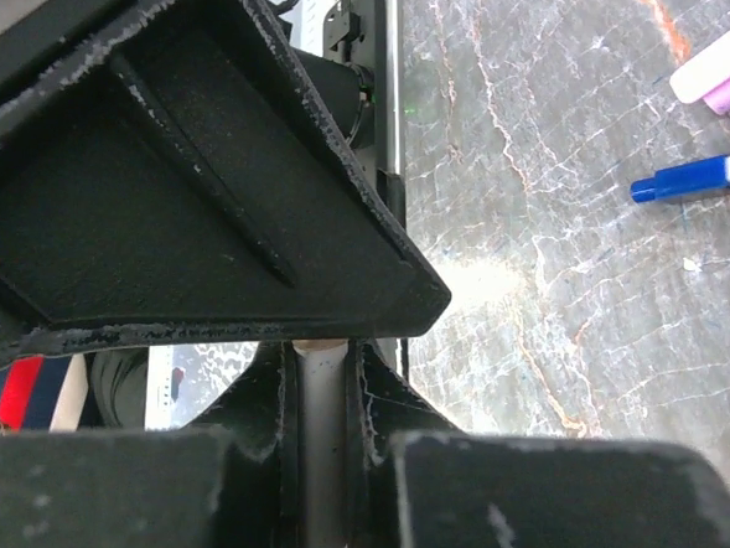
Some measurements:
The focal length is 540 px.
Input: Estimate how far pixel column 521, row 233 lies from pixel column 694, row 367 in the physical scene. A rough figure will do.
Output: 10 centimeters
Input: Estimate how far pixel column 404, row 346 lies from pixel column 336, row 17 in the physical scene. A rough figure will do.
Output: 26 centimeters
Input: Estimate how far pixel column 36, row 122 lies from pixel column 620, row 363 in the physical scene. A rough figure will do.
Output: 22 centimeters
